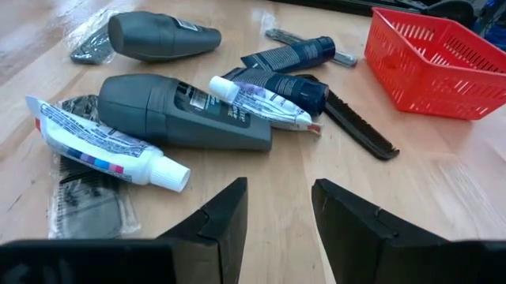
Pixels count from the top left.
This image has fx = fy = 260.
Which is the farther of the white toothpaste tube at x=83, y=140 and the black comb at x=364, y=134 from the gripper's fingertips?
black comb

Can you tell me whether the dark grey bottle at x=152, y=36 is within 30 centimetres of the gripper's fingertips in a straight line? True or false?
true

